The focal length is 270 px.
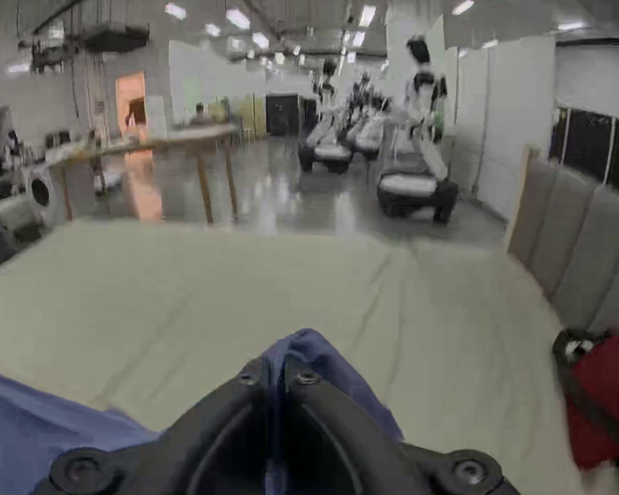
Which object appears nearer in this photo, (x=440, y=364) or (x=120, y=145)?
(x=440, y=364)

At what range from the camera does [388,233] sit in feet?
6.738

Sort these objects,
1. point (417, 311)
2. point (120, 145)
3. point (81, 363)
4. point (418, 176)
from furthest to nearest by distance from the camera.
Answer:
1. point (418, 176)
2. point (120, 145)
3. point (417, 311)
4. point (81, 363)

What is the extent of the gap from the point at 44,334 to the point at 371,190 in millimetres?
3088

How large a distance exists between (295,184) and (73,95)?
716.2 centimetres

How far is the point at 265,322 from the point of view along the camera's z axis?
1.772 ft

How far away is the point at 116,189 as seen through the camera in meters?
3.403

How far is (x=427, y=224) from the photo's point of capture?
2.224 meters

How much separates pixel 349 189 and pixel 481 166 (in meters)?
1.586

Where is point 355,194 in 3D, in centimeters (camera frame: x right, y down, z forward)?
(51.0, -57.1, 289.0)

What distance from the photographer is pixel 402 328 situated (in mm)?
532

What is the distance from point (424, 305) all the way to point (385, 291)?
0.339ft

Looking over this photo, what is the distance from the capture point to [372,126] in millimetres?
4325

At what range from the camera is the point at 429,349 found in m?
0.480

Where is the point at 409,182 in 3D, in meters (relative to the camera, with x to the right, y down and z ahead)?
(0.847, -0.540, 2.143)

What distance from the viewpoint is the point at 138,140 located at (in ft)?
5.501

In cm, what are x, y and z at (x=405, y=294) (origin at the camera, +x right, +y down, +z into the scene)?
(23.8, 11.4, 63.6)

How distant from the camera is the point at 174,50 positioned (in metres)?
5.050

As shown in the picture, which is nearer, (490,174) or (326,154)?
(490,174)

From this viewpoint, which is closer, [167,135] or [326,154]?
[167,135]

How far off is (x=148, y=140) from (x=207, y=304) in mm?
1653

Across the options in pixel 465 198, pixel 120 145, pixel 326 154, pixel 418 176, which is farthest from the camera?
pixel 326 154

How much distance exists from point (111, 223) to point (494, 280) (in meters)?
1.488
